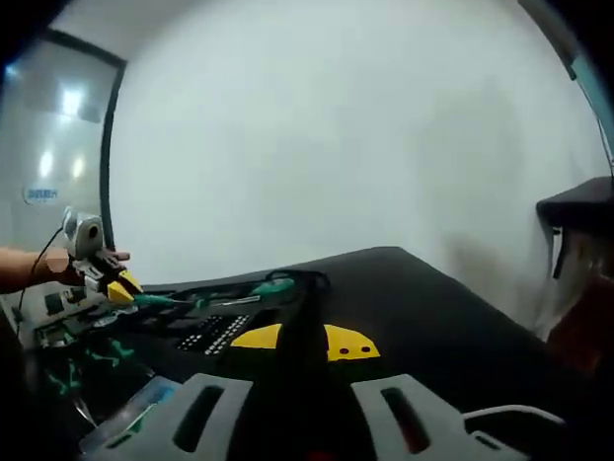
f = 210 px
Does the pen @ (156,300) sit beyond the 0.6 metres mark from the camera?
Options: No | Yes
No
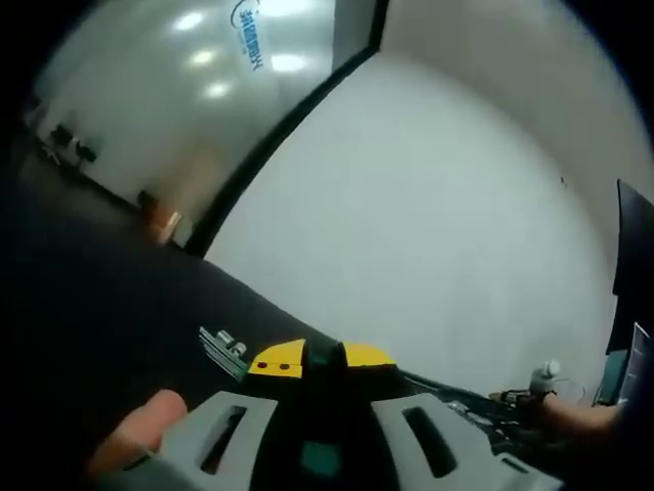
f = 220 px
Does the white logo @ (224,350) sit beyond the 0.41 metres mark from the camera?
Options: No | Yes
No
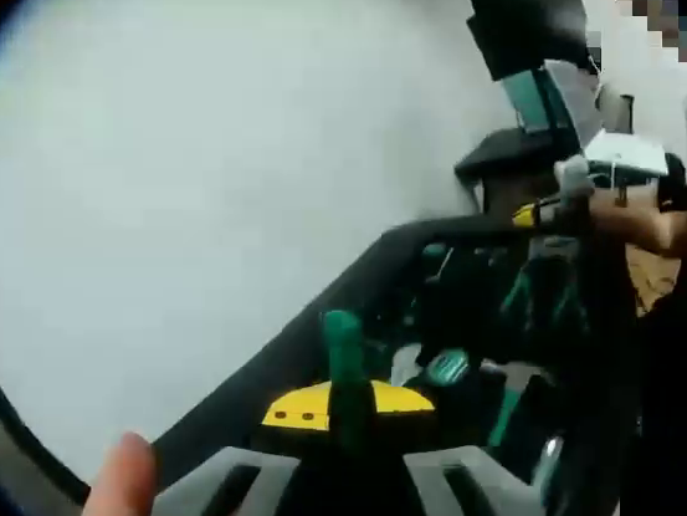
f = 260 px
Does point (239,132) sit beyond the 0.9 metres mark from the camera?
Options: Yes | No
No
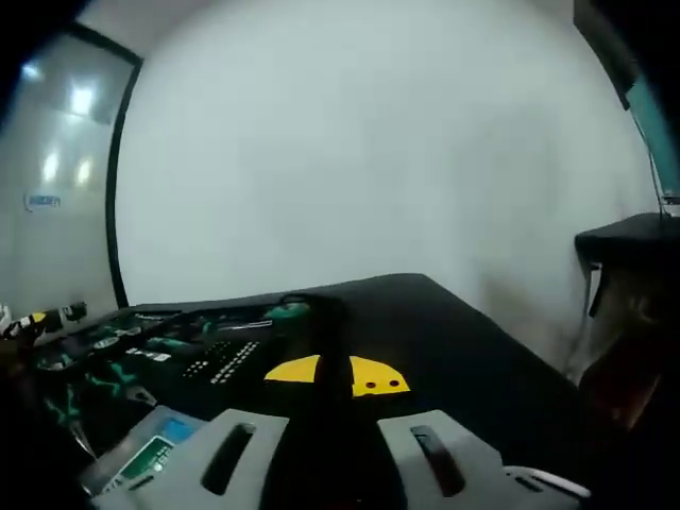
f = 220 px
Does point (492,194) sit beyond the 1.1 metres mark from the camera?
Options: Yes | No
No
